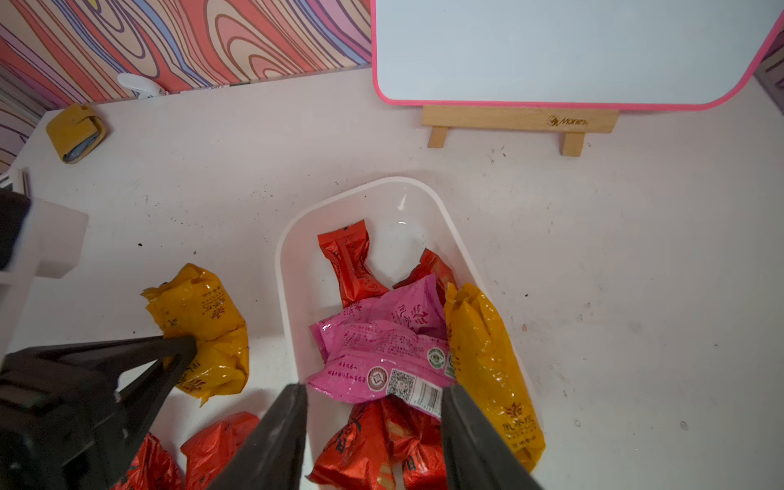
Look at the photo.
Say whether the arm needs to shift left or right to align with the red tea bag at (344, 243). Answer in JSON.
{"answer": "left"}

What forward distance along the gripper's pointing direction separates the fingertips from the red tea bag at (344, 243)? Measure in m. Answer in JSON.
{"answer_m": 0.193}

